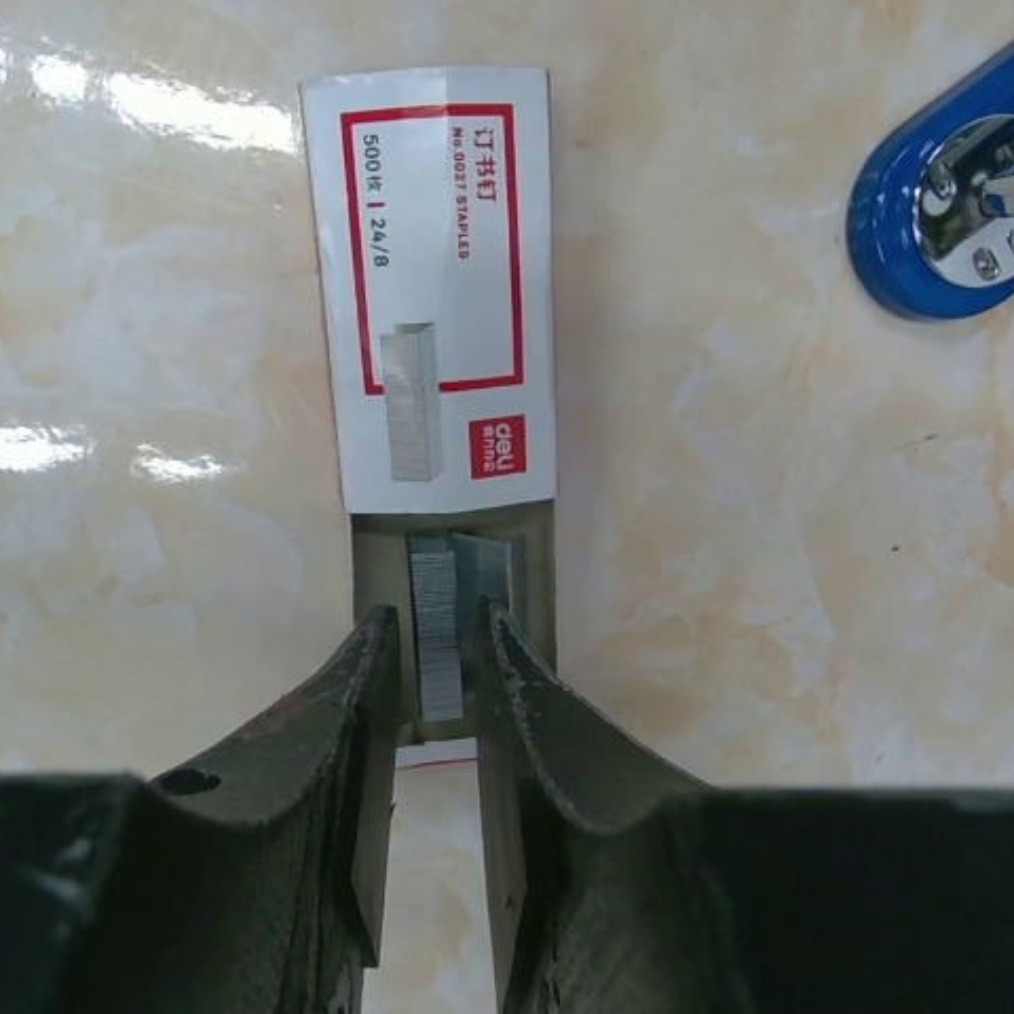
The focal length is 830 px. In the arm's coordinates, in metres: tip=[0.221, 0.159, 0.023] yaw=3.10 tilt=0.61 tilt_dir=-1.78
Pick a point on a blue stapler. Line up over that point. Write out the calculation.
Blue stapler: pixel (1004, 180)
Where the gripper would land: (433, 610)
Gap right in the image ≈ 0.089 m
Gap up in the image ≈ 0.077 m
Image right, in the arm's axes = (cos(yaw), sin(yaw)) = (cos(3.10), sin(3.10)) = (-0.999, 0.042)
Image up, in the arm's axes = (-sin(yaw), cos(yaw)) = (-0.042, -0.999)
Move = gap right × image right + gap up × image up = 0.089 × (-0.999, 0.042) + 0.077 × (-0.042, -0.999) = (-0.092, -0.073) m
New position = tip + move = (0.221, 0.159) + (-0.092, -0.073) = (0.129, 0.086) m
Length of the move = √((-0.092)² + (-0.073)²) = 0.117 m
Lined up to begin with (within 0.02 m)? 0.117 ≥ 0.02, so no
